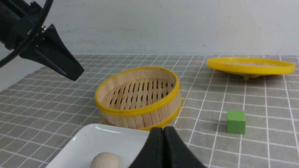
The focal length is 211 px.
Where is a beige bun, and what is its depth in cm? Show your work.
Location: (104, 160)
Endpoints: (92, 159), (119, 159)
Apparent span = 119 - 92 = 27 px
Real span ≈ 4.6 cm
Distance from the camera = focal length × real span / apparent span = 211 × 4.6 / 27 = 35.9 cm
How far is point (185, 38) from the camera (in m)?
0.81
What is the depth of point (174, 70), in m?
0.74
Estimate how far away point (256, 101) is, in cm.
52.7
